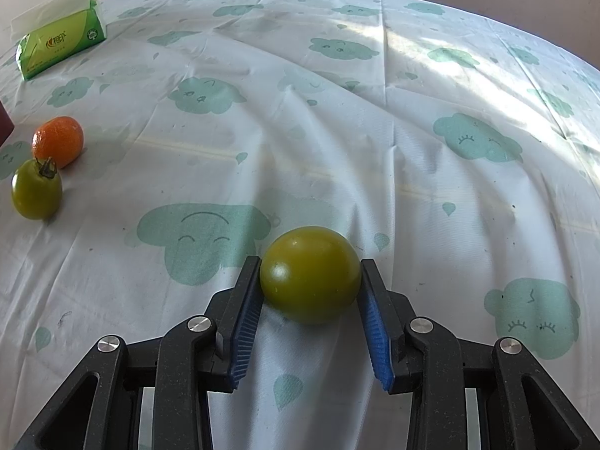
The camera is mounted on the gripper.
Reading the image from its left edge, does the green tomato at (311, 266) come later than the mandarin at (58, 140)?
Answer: yes
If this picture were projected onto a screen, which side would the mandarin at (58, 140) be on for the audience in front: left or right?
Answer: left
